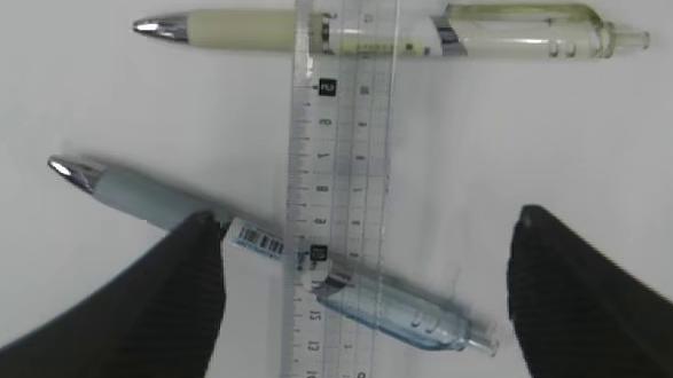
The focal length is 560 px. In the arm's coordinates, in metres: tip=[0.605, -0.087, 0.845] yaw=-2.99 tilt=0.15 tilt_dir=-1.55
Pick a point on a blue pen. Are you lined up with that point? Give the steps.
Blue pen: pixel (390, 306)
Where the gripper would land: (357, 151)
Offset right in the picture: about 0.010 m
Offset up in the picture: about -0.050 m
Picture right, in the arm's axes = (cos(yaw), sin(yaw)) = (cos(-2.99), sin(-2.99)) = (-0.989, -0.151)
Picture up, in the arm's axes = (-sin(yaw), cos(yaw)) = (0.151, -0.989)
Move = offset right * picture right + offset up * picture up = 0.010 * (-0.989, -0.151) + (-0.050) * (0.151, -0.989) = (-0.017, 0.048) m
Goal = tip + move = (0.605, -0.087) + (-0.017, 0.048) = (0.588, -0.039) m
Length of the move = sqrt((-0.017)^2 + 0.048^2) = 0.051 m
Lined up (within 0.02 m)? 0.051 >= 0.02, so no
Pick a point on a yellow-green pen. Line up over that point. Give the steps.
Yellow-green pen: pixel (252, 30)
Where the gripper would land: (357, 151)
Offset right in the picture: about -0.030 m
Offset up in the picture: about 0.035 m
Picture right, in the arm's axes = (cos(yaw), sin(yaw)) = (cos(-2.99), sin(-2.99)) = (-0.989, -0.151)
Picture up, in the arm's axes = (-sin(yaw), cos(yaw)) = (0.151, -0.989)
Move = offset right * picture right + offset up * picture up = -0.030 * (-0.989, -0.151) + 0.035 * (0.151, -0.989) = (0.035, -0.030) m
Goal = tip + move = (0.605, -0.087) + (0.035, -0.030) = (0.640, -0.117) m
Length of the move = sqrt(0.035^2 + (-0.030)^2) = 0.046 m
Already lined up (within 0.02 m)? 0.046 >= 0.02, so no
